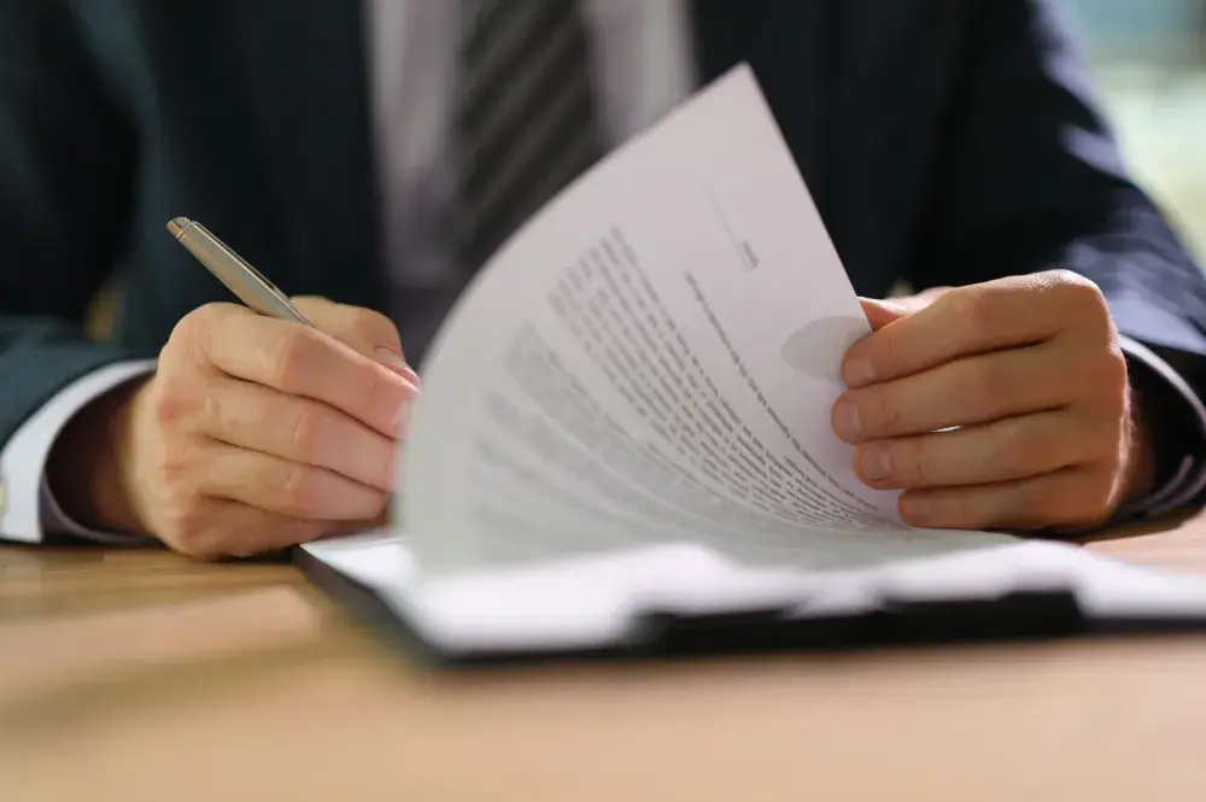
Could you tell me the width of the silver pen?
1.1 centimeters
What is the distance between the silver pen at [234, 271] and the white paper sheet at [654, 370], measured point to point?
15.6 centimeters
